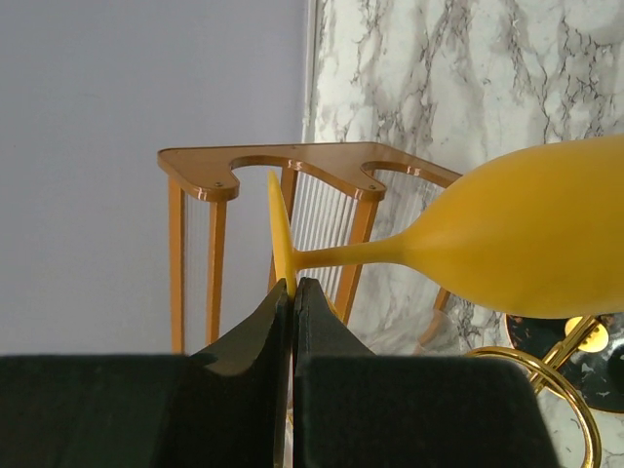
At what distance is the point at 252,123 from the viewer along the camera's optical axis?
61.1cm

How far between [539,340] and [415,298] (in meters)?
0.17

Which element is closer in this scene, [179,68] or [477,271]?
[477,271]

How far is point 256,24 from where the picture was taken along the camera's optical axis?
56.6cm

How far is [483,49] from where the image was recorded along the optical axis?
0.40m

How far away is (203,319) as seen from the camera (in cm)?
41.0

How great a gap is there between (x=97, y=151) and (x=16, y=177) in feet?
0.30

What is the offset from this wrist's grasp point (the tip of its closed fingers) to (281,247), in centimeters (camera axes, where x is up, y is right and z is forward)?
(1.6, -0.5, -0.9)

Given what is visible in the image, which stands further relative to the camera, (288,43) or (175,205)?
(288,43)

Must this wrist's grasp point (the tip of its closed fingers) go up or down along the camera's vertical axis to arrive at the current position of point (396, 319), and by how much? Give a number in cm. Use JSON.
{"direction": "down", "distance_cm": 10.1}

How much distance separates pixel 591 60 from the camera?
0.34 meters

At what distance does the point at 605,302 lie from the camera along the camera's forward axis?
0.14 meters

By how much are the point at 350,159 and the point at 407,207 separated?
5.11 inches

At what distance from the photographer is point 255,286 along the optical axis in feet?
2.35

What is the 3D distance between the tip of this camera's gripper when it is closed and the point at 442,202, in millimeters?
69

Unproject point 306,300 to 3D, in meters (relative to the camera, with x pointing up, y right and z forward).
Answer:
(-0.019, -0.003, 0.115)

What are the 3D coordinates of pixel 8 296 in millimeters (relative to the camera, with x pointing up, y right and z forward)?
(-72, -384, 472)

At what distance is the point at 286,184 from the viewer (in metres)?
0.45

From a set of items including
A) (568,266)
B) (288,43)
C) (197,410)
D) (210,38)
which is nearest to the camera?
(197,410)

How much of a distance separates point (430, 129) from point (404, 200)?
0.10 metres

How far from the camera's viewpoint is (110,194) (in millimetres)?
510

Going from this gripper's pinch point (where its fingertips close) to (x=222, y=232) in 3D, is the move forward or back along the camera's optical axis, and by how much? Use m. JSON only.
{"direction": "forward", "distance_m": 0.161}

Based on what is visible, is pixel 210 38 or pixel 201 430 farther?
pixel 210 38

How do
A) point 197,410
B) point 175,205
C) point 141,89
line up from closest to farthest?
point 197,410 → point 175,205 → point 141,89

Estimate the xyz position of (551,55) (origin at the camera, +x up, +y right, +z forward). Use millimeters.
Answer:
(174, 223, 357)

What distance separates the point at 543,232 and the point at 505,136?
31.0cm

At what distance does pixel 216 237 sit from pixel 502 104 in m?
0.32
